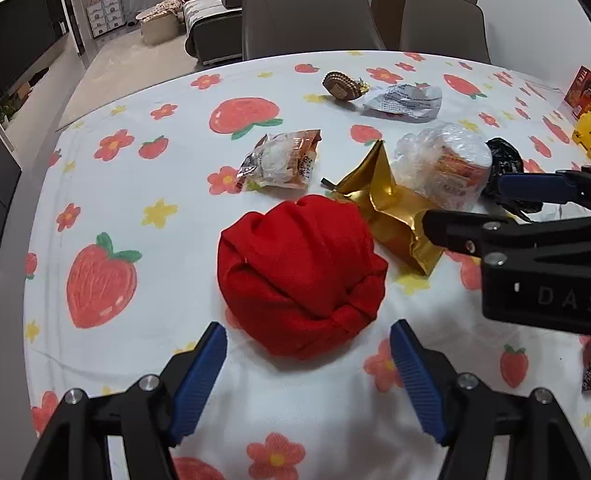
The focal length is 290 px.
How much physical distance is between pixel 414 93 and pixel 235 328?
0.300m

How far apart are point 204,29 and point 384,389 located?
2258mm

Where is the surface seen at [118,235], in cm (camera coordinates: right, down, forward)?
(-15.1, -0.6, 20.8)

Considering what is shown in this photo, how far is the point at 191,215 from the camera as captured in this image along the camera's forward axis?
219 mm

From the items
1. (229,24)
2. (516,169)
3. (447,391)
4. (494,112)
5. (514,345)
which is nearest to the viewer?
(447,391)

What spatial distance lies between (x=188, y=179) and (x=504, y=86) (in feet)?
2.104

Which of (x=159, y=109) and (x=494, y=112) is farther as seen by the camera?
(x=494, y=112)

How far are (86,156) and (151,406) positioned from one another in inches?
12.92

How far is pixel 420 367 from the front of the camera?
84mm

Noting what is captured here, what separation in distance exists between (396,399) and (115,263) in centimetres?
22.9

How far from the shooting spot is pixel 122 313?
0.175m

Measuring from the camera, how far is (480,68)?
45.4cm

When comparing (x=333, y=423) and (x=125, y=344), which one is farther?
(x=125, y=344)

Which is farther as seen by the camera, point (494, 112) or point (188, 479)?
point (494, 112)

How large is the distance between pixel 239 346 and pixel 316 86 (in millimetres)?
317

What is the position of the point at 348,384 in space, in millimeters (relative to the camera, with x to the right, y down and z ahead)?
(32, 88, 156)

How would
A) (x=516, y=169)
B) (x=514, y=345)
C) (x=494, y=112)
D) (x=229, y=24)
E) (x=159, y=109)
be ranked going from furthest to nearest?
1. (x=229, y=24)
2. (x=494, y=112)
3. (x=159, y=109)
4. (x=516, y=169)
5. (x=514, y=345)

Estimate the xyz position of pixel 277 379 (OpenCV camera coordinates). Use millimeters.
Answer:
(-12, 85, 157)

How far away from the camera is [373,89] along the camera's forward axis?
11.38 inches

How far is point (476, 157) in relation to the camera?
175mm

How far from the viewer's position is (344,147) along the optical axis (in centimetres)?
26.4

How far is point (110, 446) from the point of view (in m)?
0.123

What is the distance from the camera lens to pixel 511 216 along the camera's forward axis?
23.1cm
